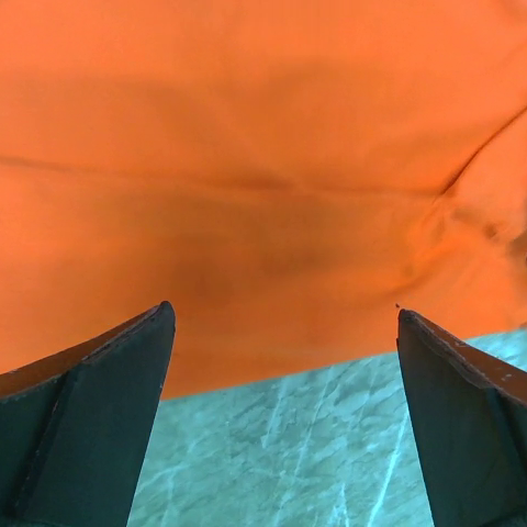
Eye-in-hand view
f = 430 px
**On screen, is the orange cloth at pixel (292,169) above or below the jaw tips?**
The orange cloth at pixel (292,169) appears above the jaw tips in the photo.

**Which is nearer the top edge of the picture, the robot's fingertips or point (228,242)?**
Point (228,242) is closer to the top edge than the robot's fingertips.

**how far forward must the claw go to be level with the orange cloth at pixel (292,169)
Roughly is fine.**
11 cm ahead.

